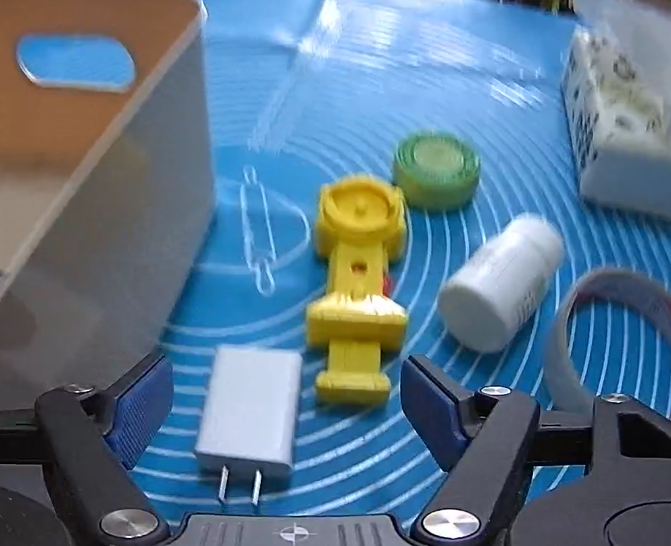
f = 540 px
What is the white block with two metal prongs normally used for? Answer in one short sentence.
It is normally plugged into a wall outlet to charge or power electronic devices.
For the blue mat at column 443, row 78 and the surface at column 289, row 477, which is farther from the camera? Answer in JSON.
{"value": "blue mat at column 443, row 78"}
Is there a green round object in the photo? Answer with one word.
Yes
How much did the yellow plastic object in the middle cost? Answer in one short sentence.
The photo doesn't show its price, so I can't tell.
